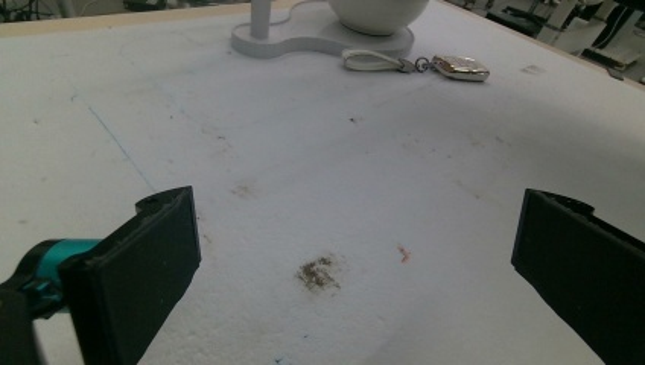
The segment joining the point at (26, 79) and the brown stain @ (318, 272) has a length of 27.1 centimetres.
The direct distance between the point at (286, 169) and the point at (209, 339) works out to 12.2 centimetres.
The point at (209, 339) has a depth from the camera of 14.8 centimetres.
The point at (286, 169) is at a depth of 23.6 centimetres.
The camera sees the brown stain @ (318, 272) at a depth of 18.2 centimetres.
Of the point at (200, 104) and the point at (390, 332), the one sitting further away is the point at (200, 104).
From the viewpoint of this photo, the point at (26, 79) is 25.4 centimetres away.
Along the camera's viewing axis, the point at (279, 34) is 36.9 centimetres out.
